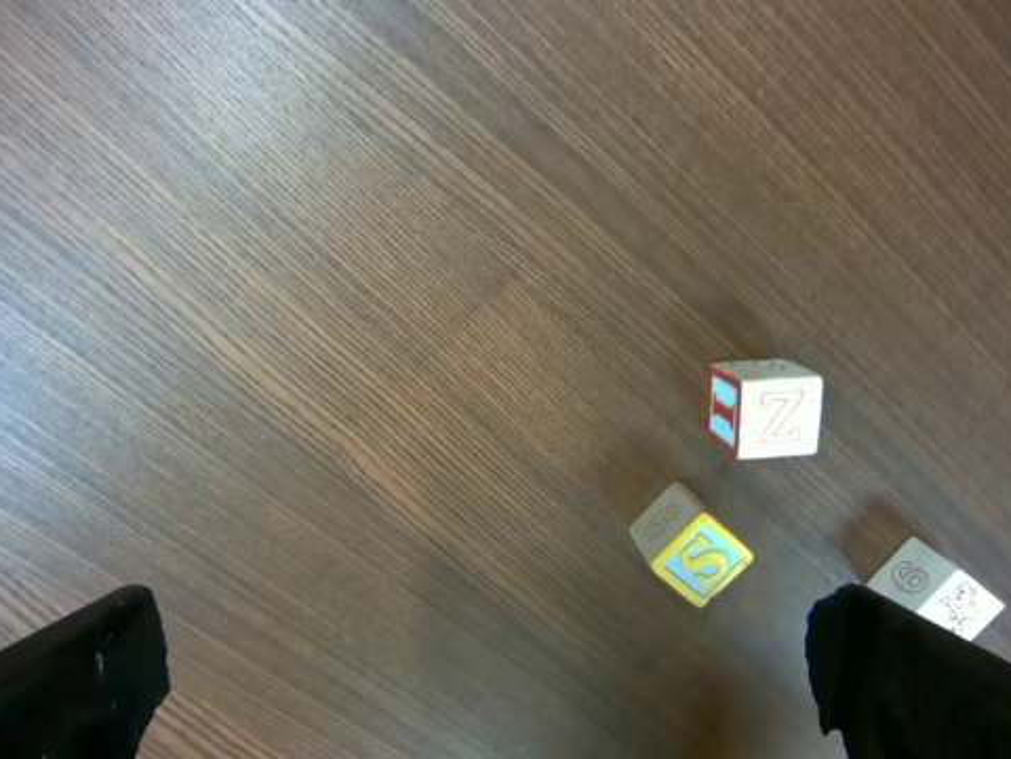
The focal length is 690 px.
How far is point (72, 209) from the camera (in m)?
0.237
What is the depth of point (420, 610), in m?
0.284
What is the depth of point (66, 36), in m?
0.224
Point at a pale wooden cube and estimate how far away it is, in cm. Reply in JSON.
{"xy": [921, 580], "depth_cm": 27.5}
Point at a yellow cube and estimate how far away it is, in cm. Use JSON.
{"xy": [696, 555], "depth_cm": 25.4}
